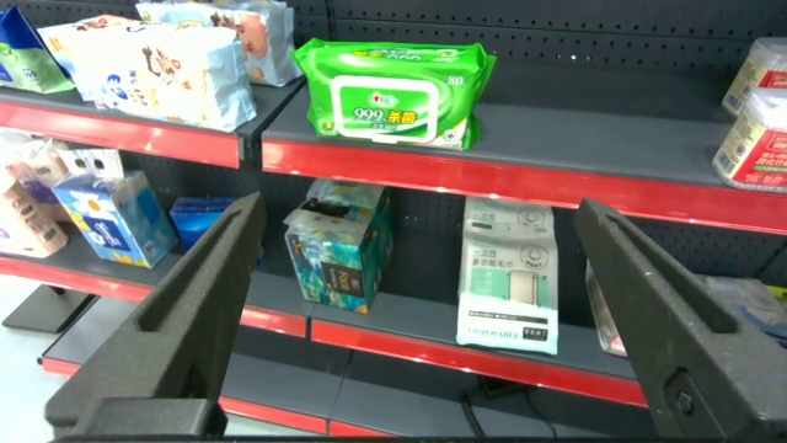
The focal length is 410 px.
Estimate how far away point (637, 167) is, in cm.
43.3
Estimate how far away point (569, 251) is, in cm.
84.9
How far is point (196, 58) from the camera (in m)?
0.435
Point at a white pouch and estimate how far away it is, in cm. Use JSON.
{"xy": [509, 273], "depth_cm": 70.8}
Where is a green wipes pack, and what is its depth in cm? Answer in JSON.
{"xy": [392, 94], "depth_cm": 41.8}
